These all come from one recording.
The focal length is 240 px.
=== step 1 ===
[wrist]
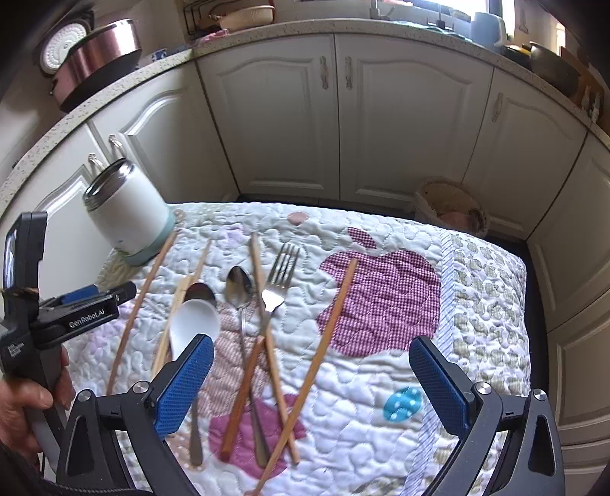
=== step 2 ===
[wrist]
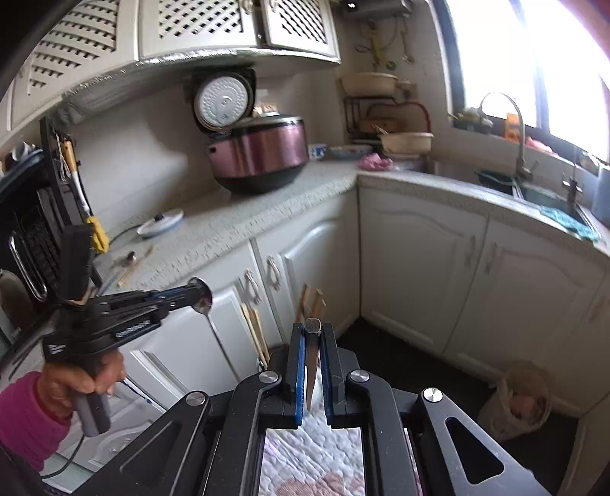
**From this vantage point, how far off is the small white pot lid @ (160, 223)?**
0.559 m

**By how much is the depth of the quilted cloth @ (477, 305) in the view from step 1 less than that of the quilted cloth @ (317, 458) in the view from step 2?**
0.109 m

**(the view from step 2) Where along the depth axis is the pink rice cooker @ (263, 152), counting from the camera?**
0.546 m

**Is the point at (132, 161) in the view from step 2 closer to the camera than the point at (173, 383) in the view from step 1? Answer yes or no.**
No

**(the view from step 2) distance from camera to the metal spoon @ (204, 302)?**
0.243 m

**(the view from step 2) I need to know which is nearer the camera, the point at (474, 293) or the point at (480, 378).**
The point at (474, 293)

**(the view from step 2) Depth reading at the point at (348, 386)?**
0.077 m

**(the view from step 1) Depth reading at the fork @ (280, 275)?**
0.241 m

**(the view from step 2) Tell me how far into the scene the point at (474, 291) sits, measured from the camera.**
0.632 m

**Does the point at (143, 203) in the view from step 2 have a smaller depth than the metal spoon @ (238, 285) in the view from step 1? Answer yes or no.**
No

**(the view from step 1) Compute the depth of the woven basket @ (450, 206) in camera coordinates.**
0.708 m

